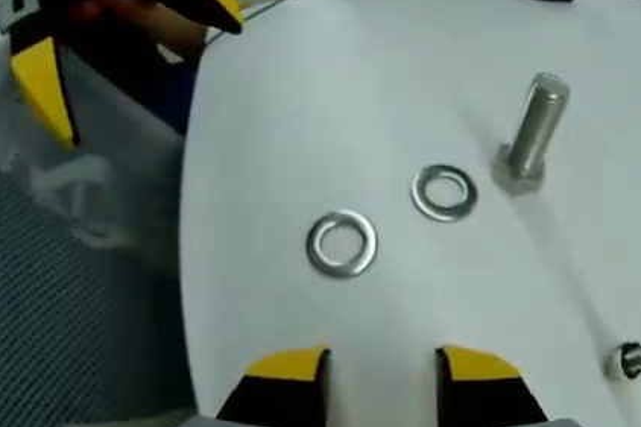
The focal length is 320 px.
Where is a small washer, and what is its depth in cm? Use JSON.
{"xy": [453, 213], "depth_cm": 16.5}
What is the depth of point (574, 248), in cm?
14.9
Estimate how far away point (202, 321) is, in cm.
14.2
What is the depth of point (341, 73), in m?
0.242
